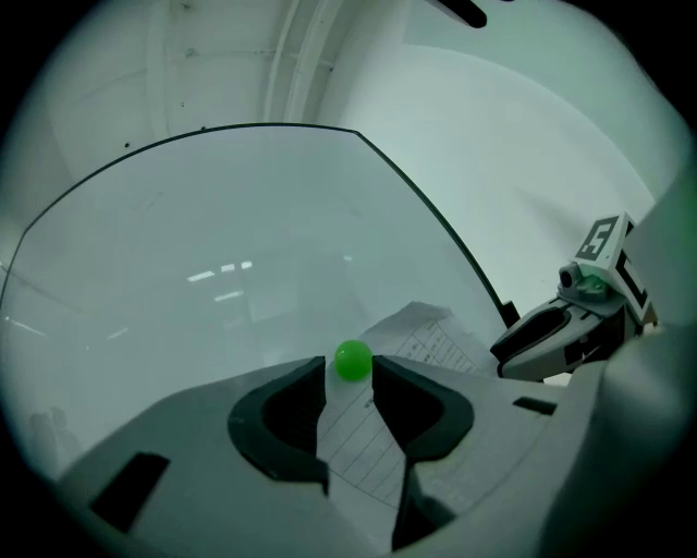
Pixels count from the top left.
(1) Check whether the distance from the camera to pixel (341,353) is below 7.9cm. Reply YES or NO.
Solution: NO
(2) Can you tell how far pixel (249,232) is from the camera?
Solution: 14.6cm
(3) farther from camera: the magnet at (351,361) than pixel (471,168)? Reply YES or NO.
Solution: NO
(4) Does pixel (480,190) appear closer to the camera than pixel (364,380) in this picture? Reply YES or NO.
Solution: NO
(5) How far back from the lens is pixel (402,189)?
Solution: 28.2cm
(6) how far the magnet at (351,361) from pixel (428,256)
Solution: 16.8cm
